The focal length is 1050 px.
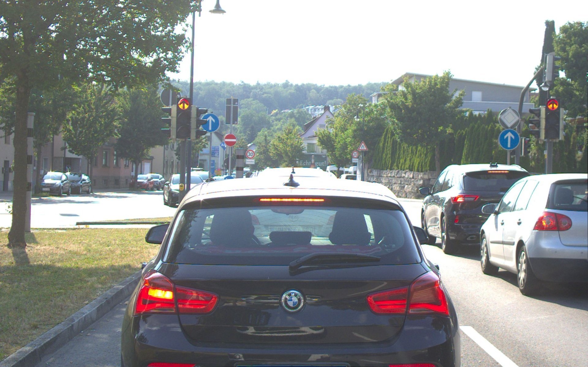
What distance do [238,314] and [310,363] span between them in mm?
418

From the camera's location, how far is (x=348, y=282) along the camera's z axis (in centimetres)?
491

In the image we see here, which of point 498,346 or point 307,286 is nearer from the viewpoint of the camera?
point 307,286

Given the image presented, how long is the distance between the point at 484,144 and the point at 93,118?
101 ft

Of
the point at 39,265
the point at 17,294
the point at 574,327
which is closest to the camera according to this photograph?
the point at 574,327

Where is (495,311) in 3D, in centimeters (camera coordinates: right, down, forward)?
(219, 141, 1127)

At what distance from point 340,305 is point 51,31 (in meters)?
11.5

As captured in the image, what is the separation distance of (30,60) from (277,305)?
38.7ft

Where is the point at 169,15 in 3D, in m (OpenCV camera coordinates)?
(-2.13, -2.83, 18.16)

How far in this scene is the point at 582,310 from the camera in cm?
1140

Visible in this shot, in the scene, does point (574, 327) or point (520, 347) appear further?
point (574, 327)

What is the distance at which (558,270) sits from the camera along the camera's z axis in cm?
1200

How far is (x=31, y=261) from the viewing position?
1524 cm

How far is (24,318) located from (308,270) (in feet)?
17.2

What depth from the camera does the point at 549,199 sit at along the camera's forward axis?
1242 centimetres

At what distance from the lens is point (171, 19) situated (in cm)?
1792

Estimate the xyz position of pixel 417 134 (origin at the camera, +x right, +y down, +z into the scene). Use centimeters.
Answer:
(741, -264, 6180)

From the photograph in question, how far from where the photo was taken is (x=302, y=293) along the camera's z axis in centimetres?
484

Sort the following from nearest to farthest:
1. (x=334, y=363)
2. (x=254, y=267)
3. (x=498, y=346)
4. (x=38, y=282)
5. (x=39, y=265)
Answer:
1. (x=334, y=363)
2. (x=254, y=267)
3. (x=498, y=346)
4. (x=38, y=282)
5. (x=39, y=265)

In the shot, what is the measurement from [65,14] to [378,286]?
11016 mm

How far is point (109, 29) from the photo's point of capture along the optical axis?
57.2ft

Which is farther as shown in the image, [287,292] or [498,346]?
[498,346]

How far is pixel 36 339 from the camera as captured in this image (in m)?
8.56
